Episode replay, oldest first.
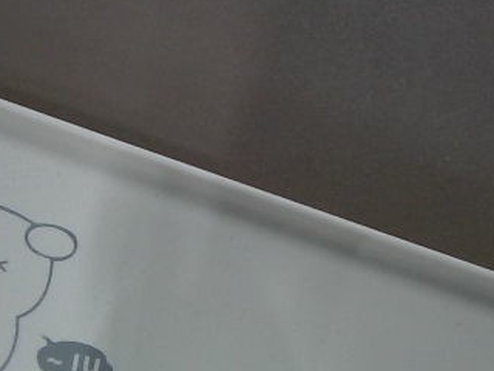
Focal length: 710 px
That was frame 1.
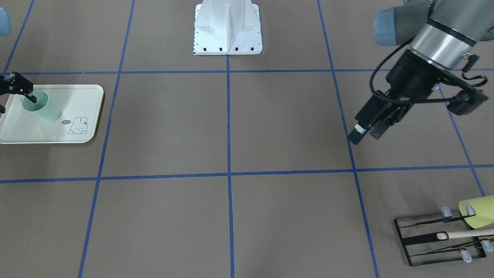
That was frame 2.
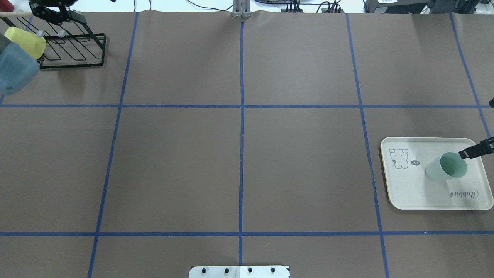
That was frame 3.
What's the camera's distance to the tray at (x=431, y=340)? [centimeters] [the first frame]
Around 24.4 centimetres
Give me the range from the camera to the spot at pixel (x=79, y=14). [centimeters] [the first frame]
Around 26.3 centimetres
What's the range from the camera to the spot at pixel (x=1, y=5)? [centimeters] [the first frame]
Around 26.5 centimetres
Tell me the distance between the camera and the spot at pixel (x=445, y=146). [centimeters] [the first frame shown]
Around 25.3 centimetres
